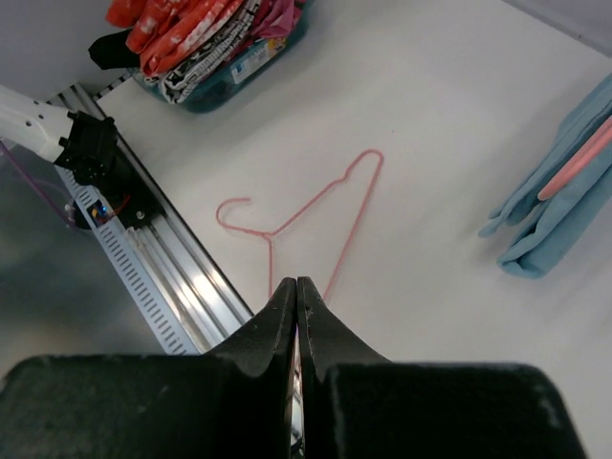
What's the depth of the teal bin at pixel x=241, y=70 in this frame? (Unit: metres)

0.66

